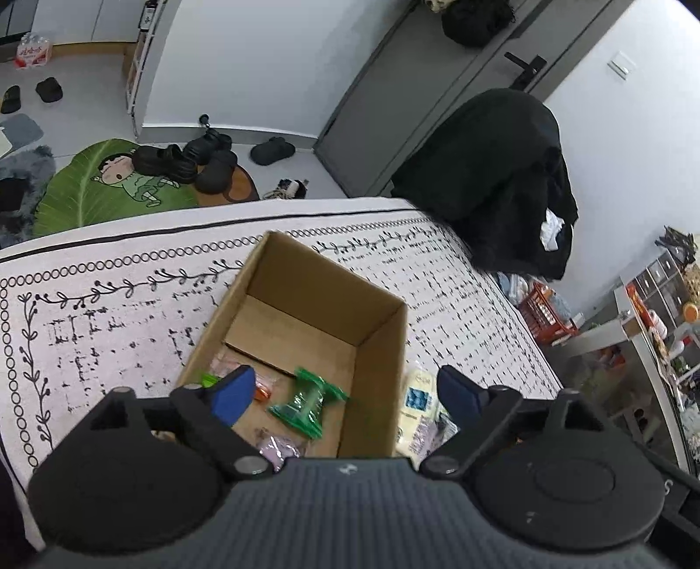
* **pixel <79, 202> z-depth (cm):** 69.9
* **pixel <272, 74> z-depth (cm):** 106.8
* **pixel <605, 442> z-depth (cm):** 5.4
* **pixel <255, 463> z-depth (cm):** 6.1
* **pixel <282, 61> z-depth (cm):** 103.7
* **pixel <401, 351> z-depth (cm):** 26.9
